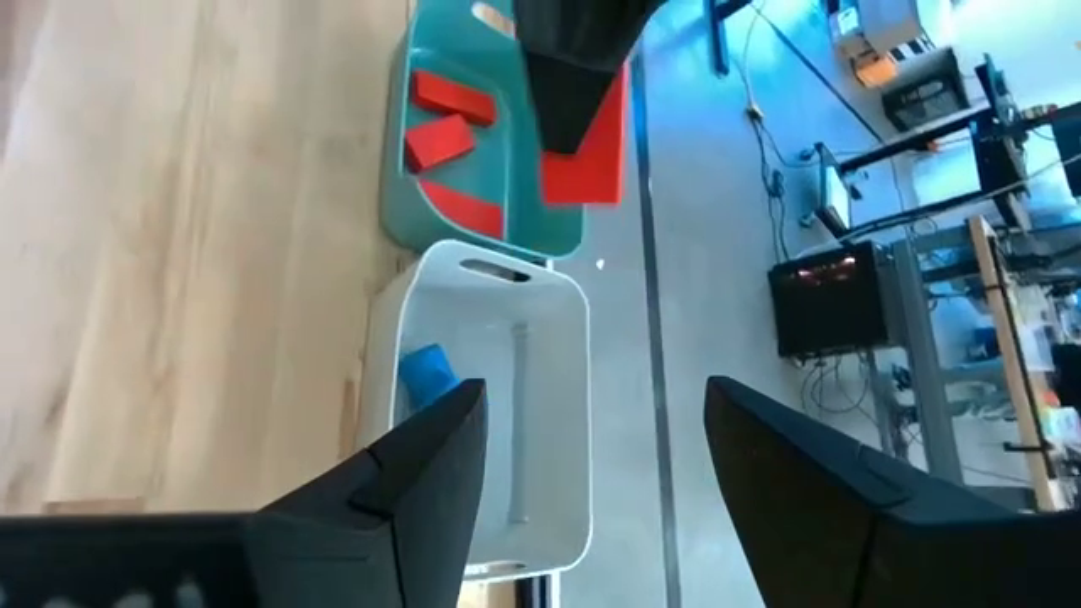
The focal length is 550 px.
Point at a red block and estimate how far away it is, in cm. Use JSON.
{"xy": [441, 137], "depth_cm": 43.7}
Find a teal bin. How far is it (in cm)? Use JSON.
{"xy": [451, 44], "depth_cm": 45.5}
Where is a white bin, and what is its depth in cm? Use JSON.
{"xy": [478, 303], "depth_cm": 43.4}
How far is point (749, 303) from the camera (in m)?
2.590
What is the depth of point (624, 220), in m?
2.070
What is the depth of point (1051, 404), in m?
2.301
